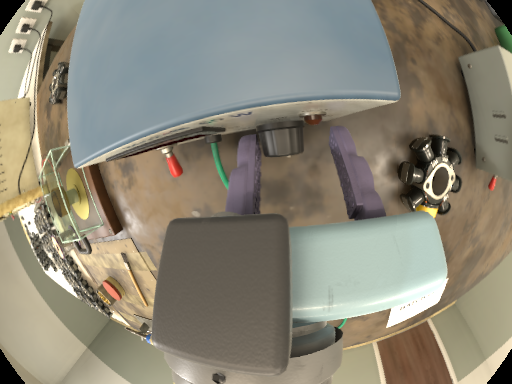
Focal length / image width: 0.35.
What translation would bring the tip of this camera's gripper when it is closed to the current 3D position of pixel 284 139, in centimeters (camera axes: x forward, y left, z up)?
(-2.2, -1.3, -0.4)

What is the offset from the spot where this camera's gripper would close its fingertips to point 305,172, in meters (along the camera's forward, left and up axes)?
(0.040, -0.041, -0.015)

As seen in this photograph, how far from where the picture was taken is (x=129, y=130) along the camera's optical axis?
51mm

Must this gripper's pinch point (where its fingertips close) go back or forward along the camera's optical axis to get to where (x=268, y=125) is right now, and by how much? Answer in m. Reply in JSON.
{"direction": "back", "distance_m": 0.024}

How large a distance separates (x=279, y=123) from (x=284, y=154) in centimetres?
1.7

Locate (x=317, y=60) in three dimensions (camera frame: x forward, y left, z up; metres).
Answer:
(0.037, -0.016, 0.034)

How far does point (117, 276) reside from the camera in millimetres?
275

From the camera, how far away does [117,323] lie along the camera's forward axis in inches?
98.38

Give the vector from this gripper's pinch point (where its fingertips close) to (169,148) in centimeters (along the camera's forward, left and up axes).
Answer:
(0.6, 6.6, 0.0)

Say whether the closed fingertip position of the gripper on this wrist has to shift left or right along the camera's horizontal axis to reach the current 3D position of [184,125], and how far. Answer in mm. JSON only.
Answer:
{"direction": "left", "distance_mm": 25}

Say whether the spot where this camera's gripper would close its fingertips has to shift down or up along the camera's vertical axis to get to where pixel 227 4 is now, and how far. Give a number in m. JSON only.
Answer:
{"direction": "up", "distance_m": 0.025}

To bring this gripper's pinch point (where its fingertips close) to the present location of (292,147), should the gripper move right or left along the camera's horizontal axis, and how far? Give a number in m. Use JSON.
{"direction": "right", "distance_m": 0.017}

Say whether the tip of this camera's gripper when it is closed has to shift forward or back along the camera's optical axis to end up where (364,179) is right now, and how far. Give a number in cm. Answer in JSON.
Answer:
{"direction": "back", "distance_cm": 4.0}

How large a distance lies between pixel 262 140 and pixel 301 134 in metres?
0.02

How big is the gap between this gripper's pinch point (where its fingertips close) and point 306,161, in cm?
5.6

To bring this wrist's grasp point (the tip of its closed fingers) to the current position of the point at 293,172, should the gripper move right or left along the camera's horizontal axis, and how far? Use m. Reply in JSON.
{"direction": "right", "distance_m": 0.031}

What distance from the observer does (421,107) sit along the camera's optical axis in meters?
0.11

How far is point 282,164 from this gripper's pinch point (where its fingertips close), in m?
0.05

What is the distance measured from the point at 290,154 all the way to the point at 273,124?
0.02 m

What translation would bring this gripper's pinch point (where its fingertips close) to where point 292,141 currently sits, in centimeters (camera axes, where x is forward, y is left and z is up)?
(-2.1, -1.7, -0.5)
